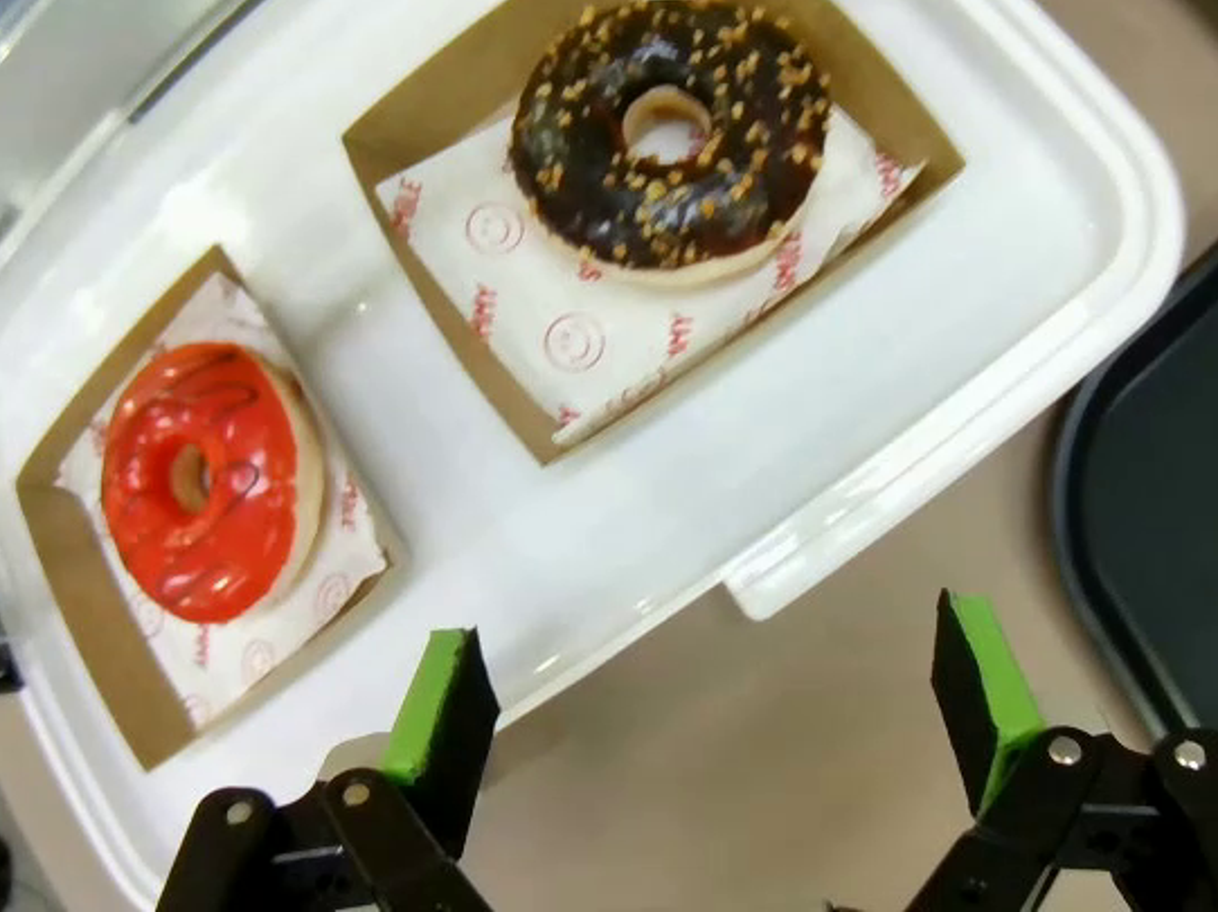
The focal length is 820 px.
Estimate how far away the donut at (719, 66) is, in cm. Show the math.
True size ~ 8.8 cm
Edges: (518, 106), (818, 169)
Size in the image = sqrt((818 - 518)**2 + (169 - 106)**2) = 307 px
Distance from the camera = focal length * true size / size in the image = 820 * 8.8 / 307 = 23.5 cm
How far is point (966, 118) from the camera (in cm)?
23.4
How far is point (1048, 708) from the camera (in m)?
0.21
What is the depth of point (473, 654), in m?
0.13
